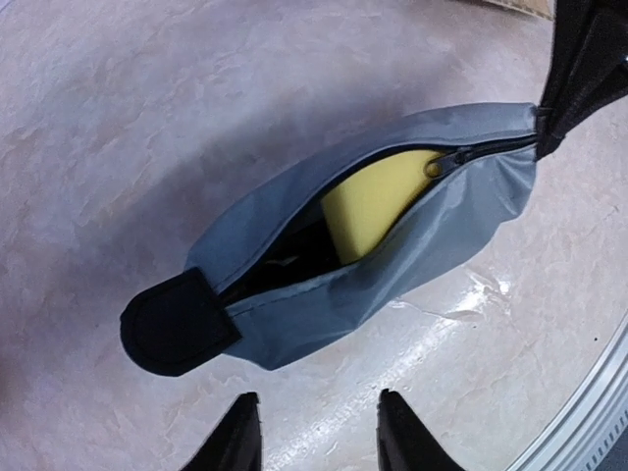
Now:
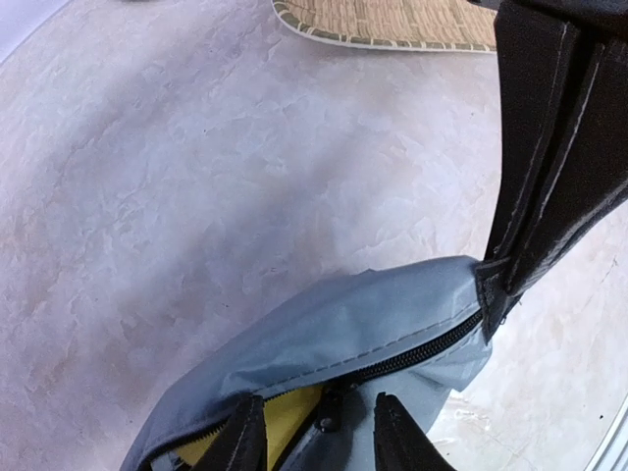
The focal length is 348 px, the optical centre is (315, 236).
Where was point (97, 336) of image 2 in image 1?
[172, 169]
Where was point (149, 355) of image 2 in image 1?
[225, 189]
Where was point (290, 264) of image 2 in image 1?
[366, 130]
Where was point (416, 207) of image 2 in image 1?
hidden
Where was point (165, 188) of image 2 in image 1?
[262, 54]
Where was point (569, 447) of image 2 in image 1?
[568, 358]
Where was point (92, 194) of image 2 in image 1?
[188, 50]
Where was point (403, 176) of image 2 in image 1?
[459, 87]
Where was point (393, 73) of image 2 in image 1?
[457, 13]
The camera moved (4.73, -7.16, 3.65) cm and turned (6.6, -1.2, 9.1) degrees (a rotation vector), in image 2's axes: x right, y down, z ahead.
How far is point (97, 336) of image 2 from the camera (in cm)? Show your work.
Match in image 1: (172, 169)
Lens distortion: too large to triangulate
Depth ≈ 19.5 cm
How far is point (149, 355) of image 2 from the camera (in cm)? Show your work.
Match in image 1: (225, 189)
Lens distortion: too large to triangulate
Depth ≈ 19.5 cm
